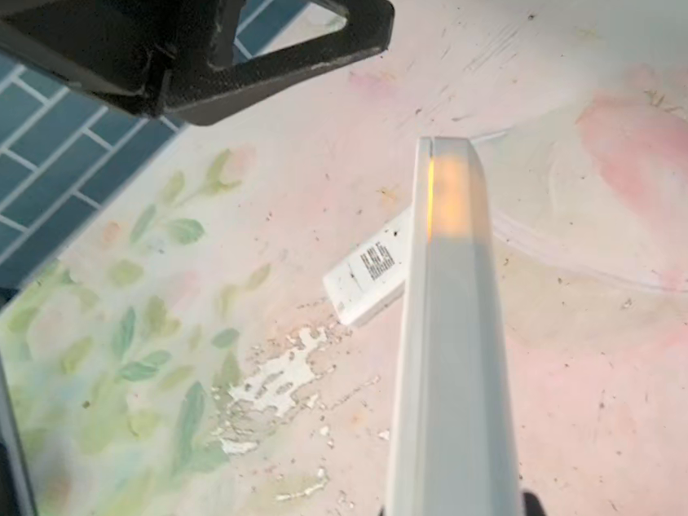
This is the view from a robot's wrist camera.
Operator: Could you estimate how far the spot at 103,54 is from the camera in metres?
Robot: 0.174 m
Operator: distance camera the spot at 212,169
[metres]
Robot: 0.612 m
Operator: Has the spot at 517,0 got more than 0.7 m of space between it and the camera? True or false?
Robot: false
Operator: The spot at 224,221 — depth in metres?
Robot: 0.567 m
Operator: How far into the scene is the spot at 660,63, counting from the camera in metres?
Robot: 0.388 m
